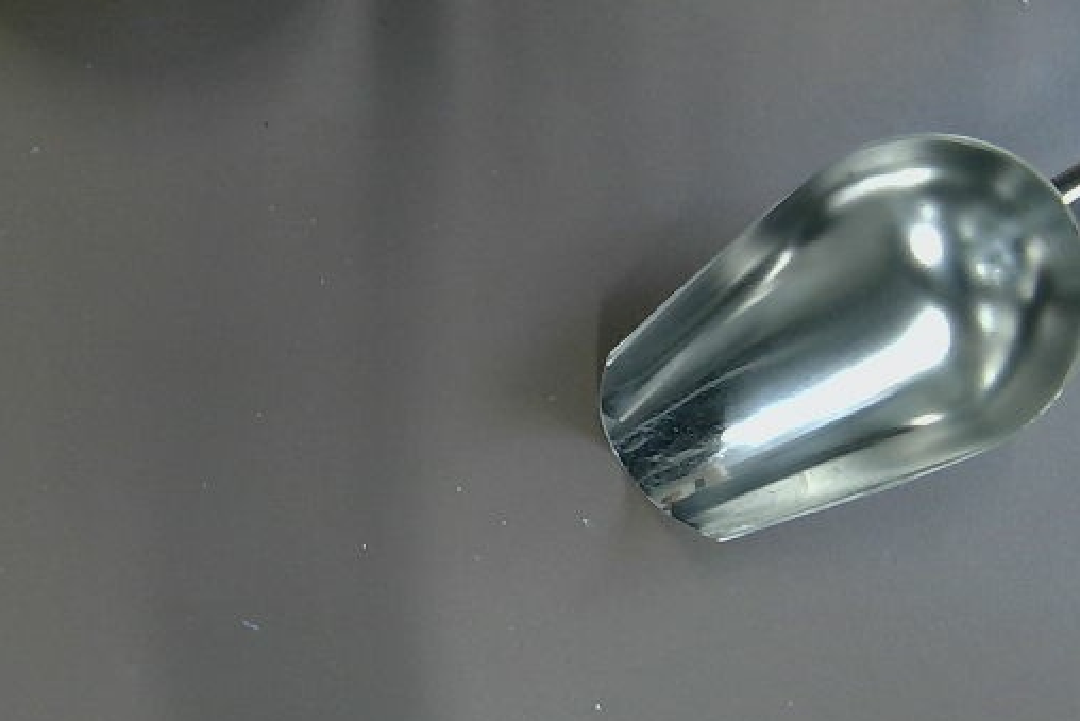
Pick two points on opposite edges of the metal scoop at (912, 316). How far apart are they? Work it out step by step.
Real span ≈ 9.8 cm
Opposite edges: (850, 153), (967, 459)
Apparent span = √((967 − 850)² + (459 − 153)²) = 328 px
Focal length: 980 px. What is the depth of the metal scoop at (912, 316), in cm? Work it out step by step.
Depth = focal length × real span ÷ apparent span = 980 × 9.8 ÷ 328 = 29.3 cm
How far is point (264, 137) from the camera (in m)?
0.327
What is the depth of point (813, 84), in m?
0.324
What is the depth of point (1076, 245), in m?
0.277
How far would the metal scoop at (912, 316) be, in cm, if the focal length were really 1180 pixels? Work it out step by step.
Depth = focal length × real span ÷ apparent span = 1180 × 9.8 ÷ 328 = 35.3 cm
